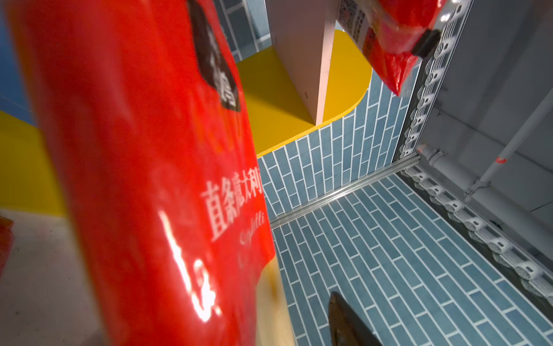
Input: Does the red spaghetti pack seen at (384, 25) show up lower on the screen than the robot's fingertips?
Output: no
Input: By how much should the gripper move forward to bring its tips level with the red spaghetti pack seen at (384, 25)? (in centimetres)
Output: 10 centimetres
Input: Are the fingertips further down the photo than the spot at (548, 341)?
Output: no
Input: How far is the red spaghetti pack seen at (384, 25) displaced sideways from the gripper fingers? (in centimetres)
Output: 8 centimetres right
